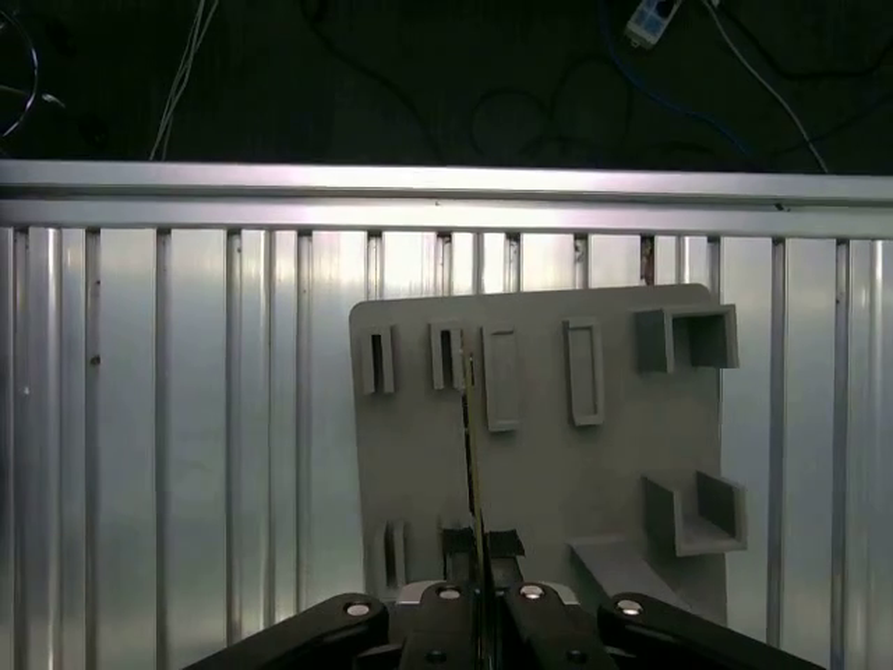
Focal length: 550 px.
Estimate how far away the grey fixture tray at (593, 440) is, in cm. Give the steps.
Actual size ≈ 20.6 cm
Edges: (360, 469), (718, 451)
Apparent size = √((718 − 360)² + (469 − 451)²) = 358 px
Depth = focal length × actual size / apparent size = 550 × 20.6 / 358 = 31.6 cm
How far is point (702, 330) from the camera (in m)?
0.301
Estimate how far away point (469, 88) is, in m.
1.141
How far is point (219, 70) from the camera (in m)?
1.124
